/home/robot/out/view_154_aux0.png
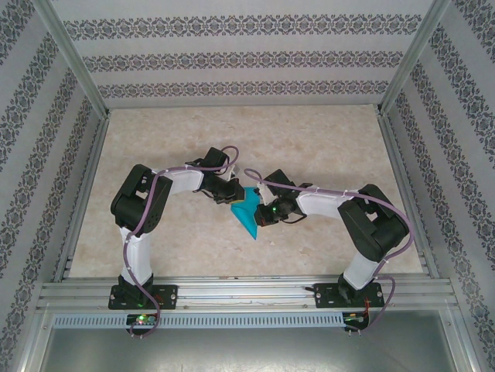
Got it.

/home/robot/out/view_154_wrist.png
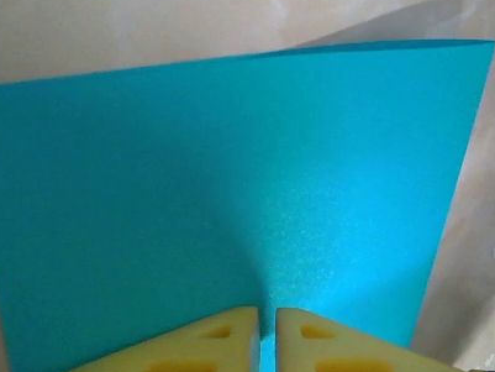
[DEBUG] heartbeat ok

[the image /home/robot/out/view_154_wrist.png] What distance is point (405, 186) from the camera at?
approximately 10.7 centimetres
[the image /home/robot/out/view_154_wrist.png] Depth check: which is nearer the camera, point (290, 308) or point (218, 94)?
point (218, 94)
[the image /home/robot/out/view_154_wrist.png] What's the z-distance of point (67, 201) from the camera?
approximately 6.1 centimetres
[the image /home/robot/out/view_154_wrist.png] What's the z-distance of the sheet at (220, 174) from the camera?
approximately 7.5 centimetres
